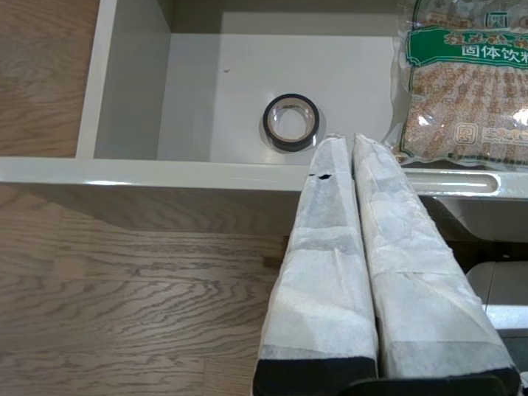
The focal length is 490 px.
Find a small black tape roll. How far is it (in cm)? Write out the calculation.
Location: (292, 100)
Edges: (290, 94), (290, 151)
Span in the image = 151 - 94 = 57 px
Real span ≈ 6.7 cm
Distance = focal length · real span / span in the image = 490 · 6.7 / 57 = 57.6 cm
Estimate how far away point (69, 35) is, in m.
1.048
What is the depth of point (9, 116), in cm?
99.7
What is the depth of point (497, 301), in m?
0.634
